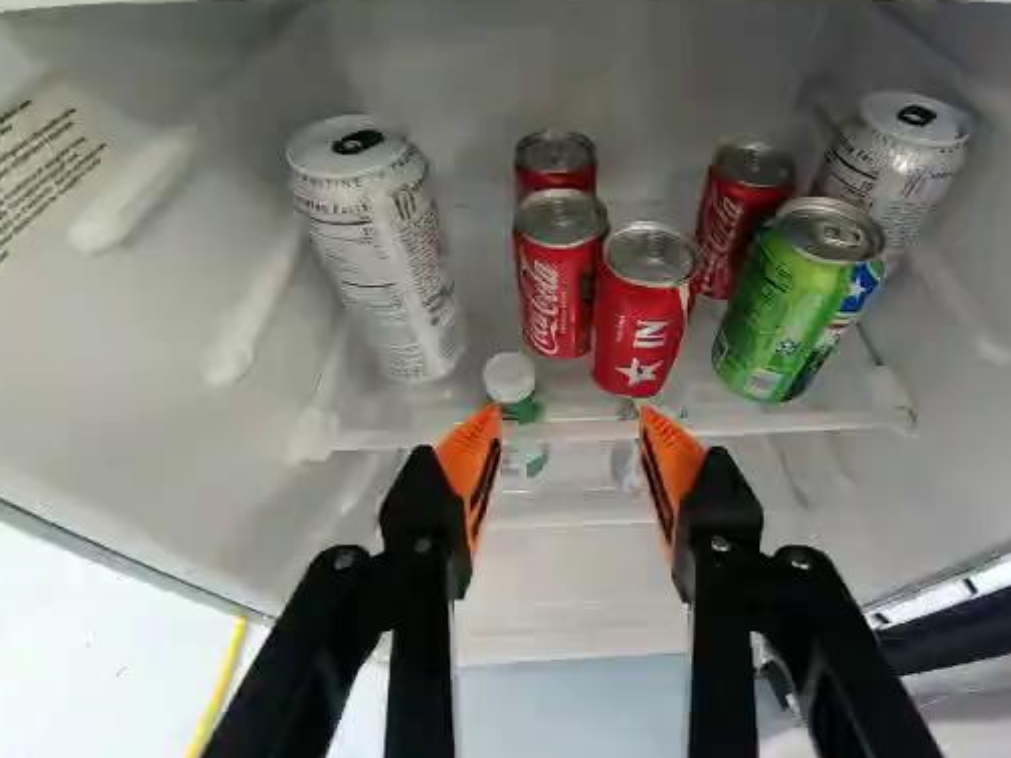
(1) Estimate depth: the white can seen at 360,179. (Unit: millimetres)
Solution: 211mm
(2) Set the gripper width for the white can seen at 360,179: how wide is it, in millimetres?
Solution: 59mm
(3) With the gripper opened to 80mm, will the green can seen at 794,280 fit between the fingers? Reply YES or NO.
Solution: YES
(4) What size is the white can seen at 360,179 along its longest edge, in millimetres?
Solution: 153mm
